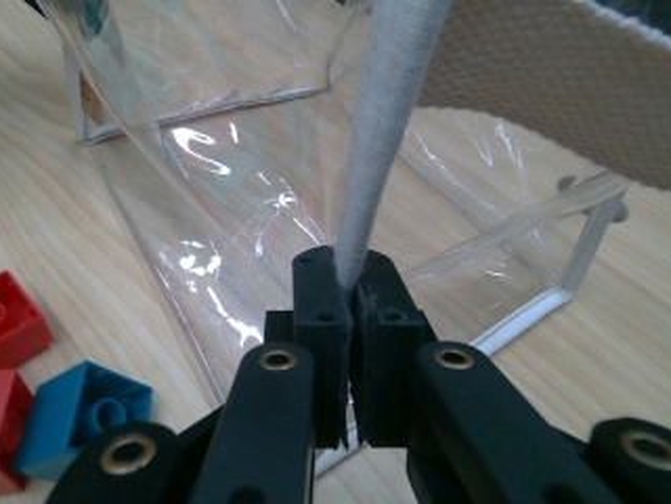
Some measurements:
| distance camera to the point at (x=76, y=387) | 150 millimeters |
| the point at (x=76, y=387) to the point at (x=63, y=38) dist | 185 millimeters |
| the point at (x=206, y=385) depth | 188 millimeters |
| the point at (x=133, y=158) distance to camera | 277 millimeters |
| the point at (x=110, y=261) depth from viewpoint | 221 millimeters |
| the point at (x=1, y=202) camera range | 233 millimeters |
